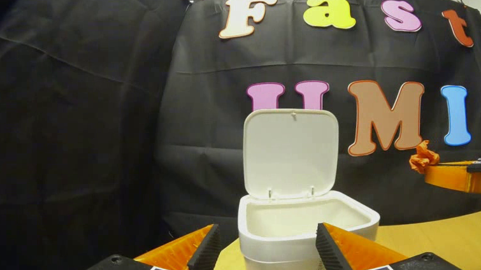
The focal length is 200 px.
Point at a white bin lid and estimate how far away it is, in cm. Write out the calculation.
Location: (289, 135)
Edges: (243, 154), (337, 154)
Span in the image = 337 − 243 = 94 px
Actual span ≈ 18.8 cm
Distance = focal length × actual span ÷ span in the image = 200 × 18.8 ÷ 94 = 40.0 cm
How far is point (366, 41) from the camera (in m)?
0.67
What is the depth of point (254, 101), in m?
0.78
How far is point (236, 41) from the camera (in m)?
0.80
